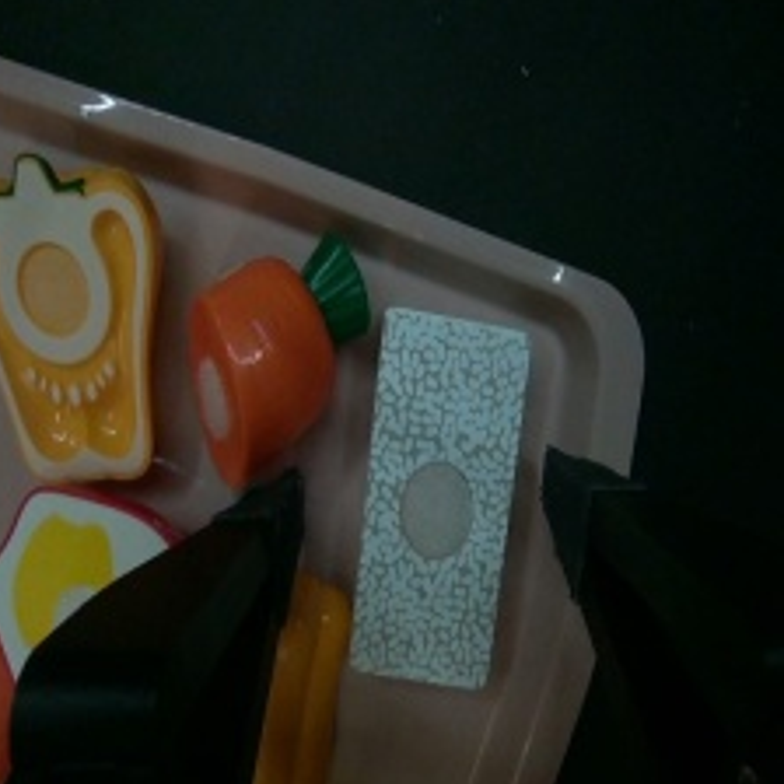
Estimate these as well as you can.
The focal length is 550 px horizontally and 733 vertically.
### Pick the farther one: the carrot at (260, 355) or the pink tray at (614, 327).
the pink tray

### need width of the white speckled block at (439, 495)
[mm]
37 mm

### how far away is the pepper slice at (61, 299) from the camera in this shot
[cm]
13.6 cm

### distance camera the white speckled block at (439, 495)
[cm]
14.5 cm

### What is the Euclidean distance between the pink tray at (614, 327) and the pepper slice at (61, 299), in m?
0.145 m

